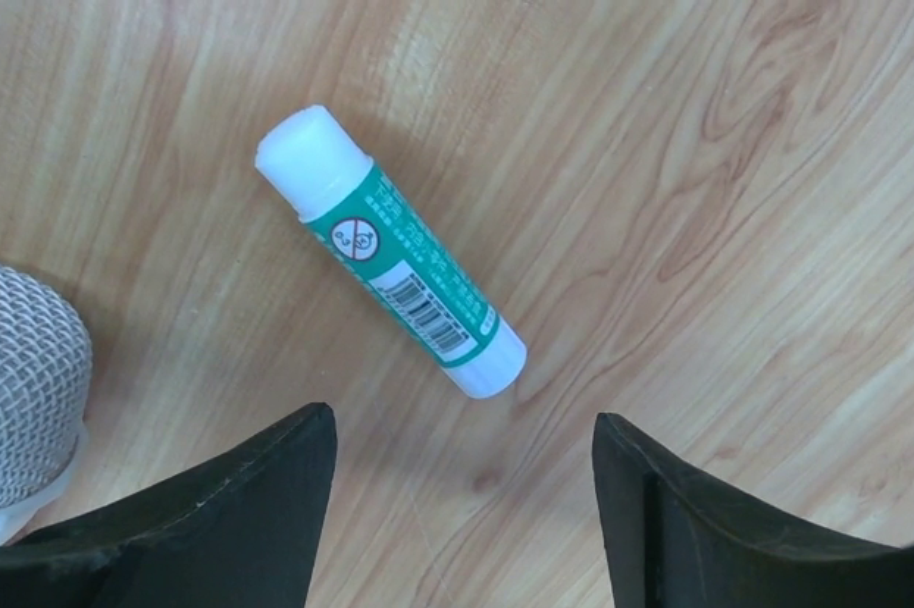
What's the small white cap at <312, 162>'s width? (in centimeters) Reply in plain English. The real width of the small white cap at <312, 162> is roughly 1.7 cm.
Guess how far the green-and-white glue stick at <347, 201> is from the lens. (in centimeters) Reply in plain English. From the viewpoint of this photo, the green-and-white glue stick at <347, 201> is 12.2 cm away.
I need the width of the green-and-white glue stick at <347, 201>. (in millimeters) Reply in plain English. A grasp on the green-and-white glue stick at <347, 201> requires a jaw opening of about 18 mm.
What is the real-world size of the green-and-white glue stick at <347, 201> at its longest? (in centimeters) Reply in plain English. The longest visible dimension of the green-and-white glue stick at <347, 201> is 7.6 cm.
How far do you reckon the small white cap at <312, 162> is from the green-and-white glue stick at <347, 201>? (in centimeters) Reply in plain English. Between the small white cap at <312, 162> and the green-and-white glue stick at <347, 201>, the distance is 1.0 cm.
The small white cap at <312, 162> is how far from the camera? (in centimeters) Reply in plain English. From the lens, the small white cap at <312, 162> is about 11.8 cm away.
